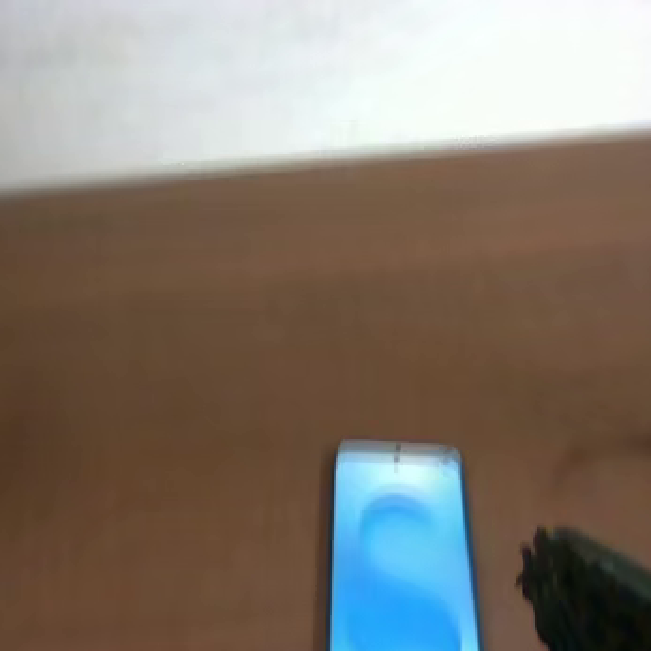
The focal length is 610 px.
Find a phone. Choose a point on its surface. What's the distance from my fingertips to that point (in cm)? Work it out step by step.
Where the fingertips would meet: at (254, 554), depth ≈ 9.5 cm
Phone: at (402, 580), depth ≈ 32.4 cm
Ahead = object depth - fingertip depth = 32.4 - 9.5 = 22.9 cm
Right of the fingertips ≈ 7.7 cm
Down from the fingertips ≈ 9.6 cm
Distance = √(ahead² + right² + down²) = √(22.9² + 7.7² + 9.6²) = 26.0 cm
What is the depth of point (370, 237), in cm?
50.5
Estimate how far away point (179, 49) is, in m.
0.487
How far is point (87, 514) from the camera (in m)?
0.365
